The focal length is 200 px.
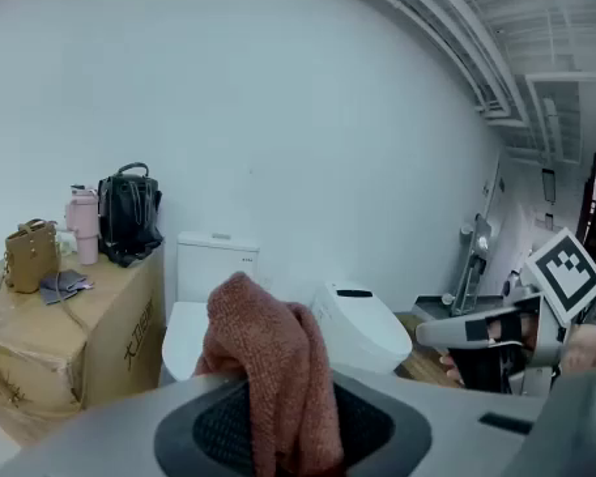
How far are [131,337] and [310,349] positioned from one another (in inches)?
27.50

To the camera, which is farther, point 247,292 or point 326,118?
point 326,118

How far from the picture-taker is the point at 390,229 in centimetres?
145.3

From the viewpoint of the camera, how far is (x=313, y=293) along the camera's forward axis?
1.311 meters

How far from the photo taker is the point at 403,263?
1624 millimetres

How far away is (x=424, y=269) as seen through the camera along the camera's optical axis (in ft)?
5.913

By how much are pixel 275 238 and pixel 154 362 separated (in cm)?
88.6

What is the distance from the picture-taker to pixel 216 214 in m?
0.960

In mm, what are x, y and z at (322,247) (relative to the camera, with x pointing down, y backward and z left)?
(56, -1251, -154)

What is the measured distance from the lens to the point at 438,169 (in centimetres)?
152.8

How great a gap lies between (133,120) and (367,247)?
1.566 metres

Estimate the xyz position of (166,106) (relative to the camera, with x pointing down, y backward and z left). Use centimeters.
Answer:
(-63.4, -74.5, 59.0)

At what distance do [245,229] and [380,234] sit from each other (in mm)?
982

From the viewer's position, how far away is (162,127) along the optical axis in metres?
0.763

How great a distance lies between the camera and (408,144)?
4.369 feet

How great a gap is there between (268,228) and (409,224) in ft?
3.852

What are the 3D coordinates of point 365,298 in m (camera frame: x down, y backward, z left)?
(0.371, -1.170, -0.429)

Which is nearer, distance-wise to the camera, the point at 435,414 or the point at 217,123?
the point at 435,414

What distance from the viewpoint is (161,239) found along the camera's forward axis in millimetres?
784

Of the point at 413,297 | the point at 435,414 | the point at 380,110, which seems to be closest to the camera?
the point at 435,414

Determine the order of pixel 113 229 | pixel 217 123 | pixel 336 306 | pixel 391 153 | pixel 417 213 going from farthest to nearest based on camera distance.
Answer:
pixel 417 213
pixel 391 153
pixel 336 306
pixel 217 123
pixel 113 229

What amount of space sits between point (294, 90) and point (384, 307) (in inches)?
53.56
